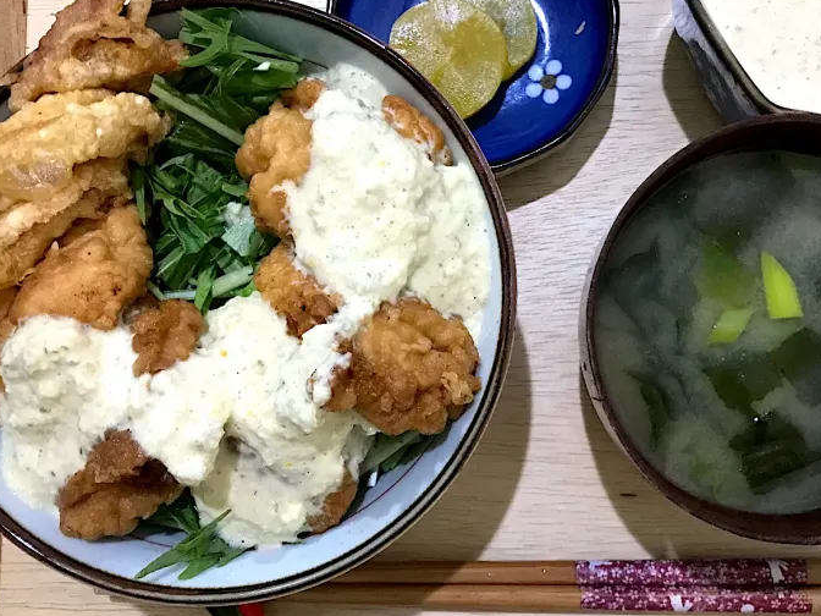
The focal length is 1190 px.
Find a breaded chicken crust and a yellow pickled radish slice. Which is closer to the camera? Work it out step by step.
Breaded chicken crust: at (37, 153), depth ≈ 29.4 cm
Yellow pickled radish slice: at (453, 50), depth ≈ 35.8 cm
Comparison: 29.4 < 35.8
Closer: breaded chicken crust
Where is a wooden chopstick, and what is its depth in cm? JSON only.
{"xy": [583, 599], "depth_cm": 34.5}
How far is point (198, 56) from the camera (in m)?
0.311
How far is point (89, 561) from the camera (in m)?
0.299
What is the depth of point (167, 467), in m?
0.292
